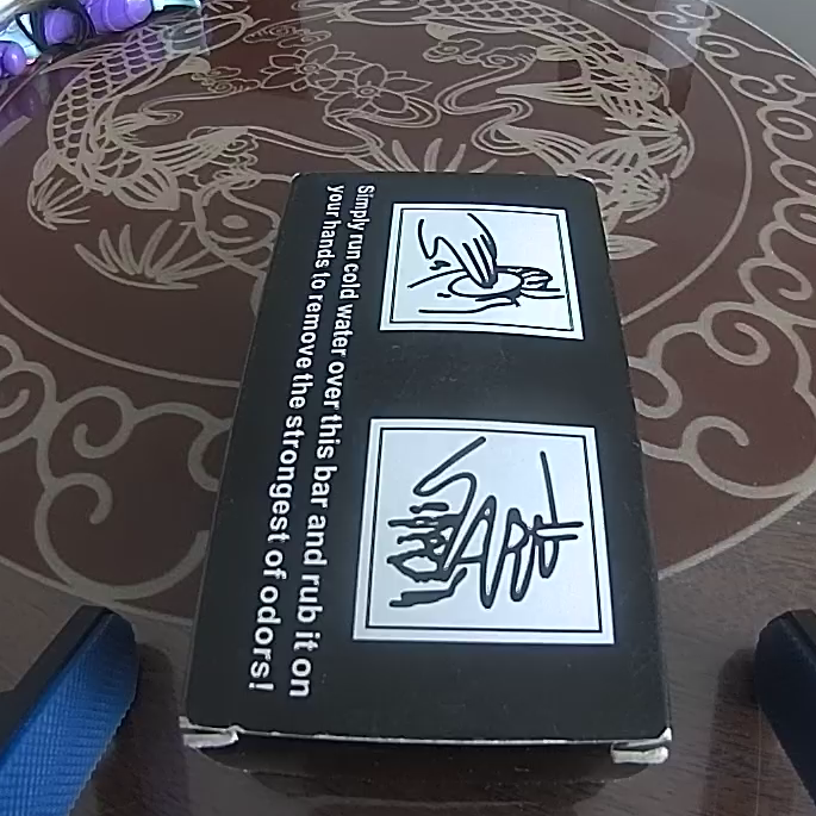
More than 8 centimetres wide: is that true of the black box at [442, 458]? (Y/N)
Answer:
N.
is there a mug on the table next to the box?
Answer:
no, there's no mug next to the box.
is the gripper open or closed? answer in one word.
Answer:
open
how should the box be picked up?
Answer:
grip it gently across its narrower width so the cardboard doesn't get crushed.
